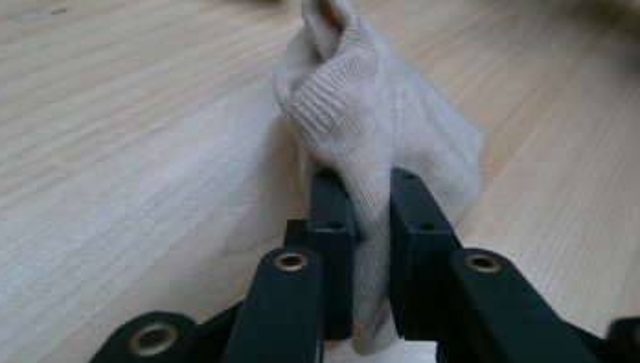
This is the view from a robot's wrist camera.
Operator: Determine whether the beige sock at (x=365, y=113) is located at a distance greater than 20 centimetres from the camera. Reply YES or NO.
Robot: NO
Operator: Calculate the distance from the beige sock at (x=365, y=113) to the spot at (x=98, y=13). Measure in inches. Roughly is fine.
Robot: 5 inches
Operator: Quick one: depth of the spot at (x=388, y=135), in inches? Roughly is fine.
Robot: 3 inches
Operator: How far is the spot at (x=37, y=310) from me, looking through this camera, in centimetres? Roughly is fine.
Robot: 10 centimetres
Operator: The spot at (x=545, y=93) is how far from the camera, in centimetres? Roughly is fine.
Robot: 19 centimetres
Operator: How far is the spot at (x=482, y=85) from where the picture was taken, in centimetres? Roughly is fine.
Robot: 18 centimetres
